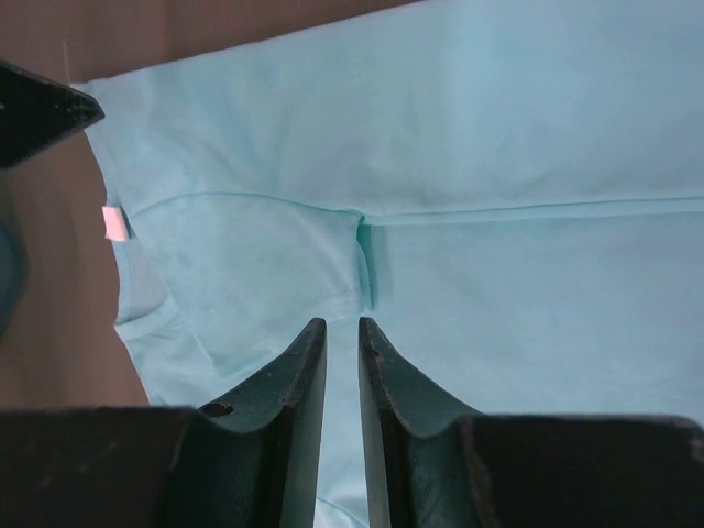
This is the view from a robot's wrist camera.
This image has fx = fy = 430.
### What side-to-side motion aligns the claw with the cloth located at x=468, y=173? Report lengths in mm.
Best guess: 67 millimeters right.

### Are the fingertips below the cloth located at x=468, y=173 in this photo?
Yes.

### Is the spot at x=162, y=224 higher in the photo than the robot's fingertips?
Yes.

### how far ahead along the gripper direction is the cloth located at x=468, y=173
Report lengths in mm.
108 millimeters forward.

